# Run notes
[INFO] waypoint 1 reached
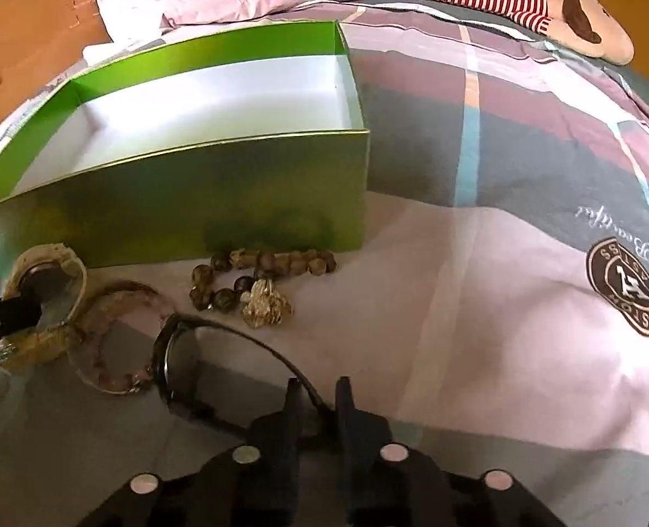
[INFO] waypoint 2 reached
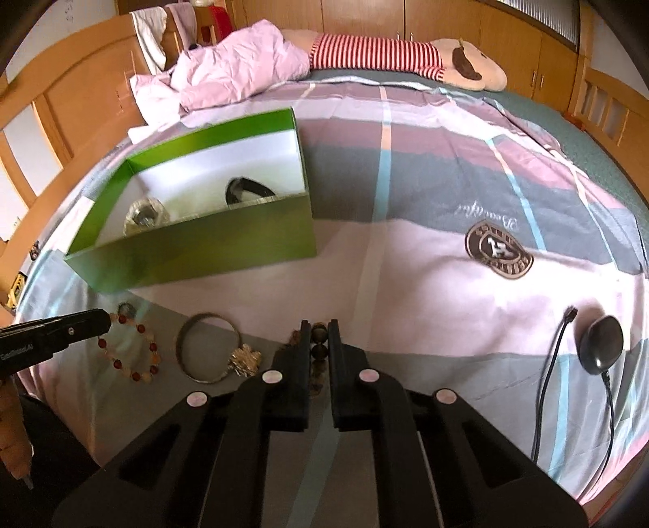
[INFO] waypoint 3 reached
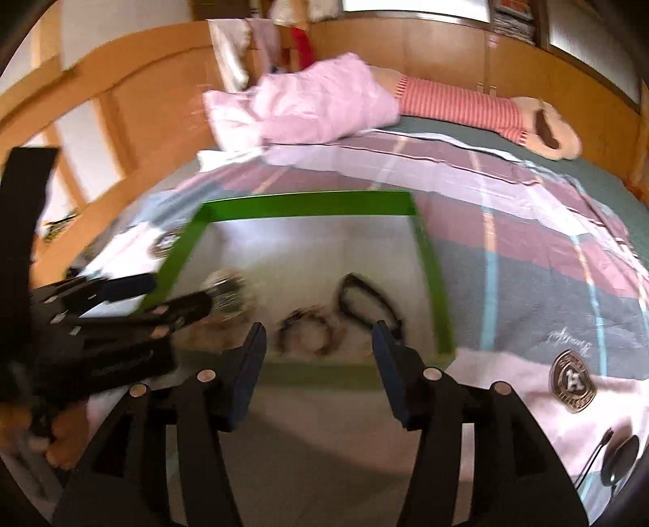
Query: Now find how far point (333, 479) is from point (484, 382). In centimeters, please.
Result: Roughly 15.7 cm.
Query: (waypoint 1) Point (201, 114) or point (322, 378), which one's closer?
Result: Point (322, 378).
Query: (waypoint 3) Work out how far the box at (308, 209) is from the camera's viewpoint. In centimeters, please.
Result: Roughly 30.3 cm.
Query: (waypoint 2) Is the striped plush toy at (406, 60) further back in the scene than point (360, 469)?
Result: Yes.
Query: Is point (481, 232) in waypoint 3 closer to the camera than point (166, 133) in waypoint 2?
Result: Yes.
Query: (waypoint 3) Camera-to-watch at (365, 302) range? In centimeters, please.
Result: Roughly 25.8 cm.
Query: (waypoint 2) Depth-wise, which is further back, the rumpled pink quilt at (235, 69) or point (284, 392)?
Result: The rumpled pink quilt at (235, 69).
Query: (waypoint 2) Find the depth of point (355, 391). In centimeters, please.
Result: Roughly 7.0 cm.
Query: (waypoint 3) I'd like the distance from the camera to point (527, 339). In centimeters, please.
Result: Roughly 19.3 cm.
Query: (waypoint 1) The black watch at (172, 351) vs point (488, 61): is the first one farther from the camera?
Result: No.
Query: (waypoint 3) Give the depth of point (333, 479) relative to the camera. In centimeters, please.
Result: Roughly 14.2 cm.
